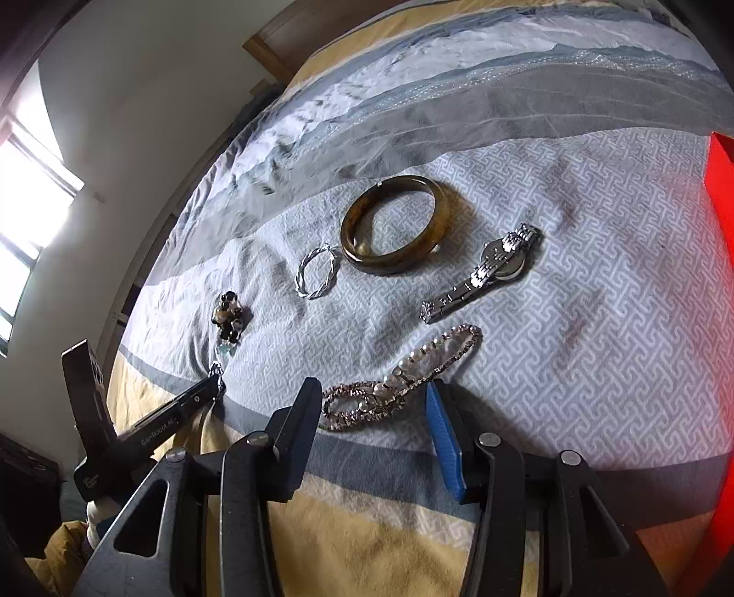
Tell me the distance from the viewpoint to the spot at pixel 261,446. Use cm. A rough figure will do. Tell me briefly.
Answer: Along the camera's viewing axis, the spot at pixel 261,446 is 7 cm out.
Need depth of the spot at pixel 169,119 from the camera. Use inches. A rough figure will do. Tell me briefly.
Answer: The spot at pixel 169,119 has a depth from the camera of 41 in.
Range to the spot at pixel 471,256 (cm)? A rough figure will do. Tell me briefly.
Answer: From the viewpoint of this photo, the spot at pixel 471,256 is 13 cm away.
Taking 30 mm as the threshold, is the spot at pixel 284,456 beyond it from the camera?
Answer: yes
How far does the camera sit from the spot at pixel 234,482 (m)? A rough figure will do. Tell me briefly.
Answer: In this image, the depth of the spot at pixel 234,482 is roughly 0.05 m.
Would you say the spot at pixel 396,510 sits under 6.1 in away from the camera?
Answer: yes
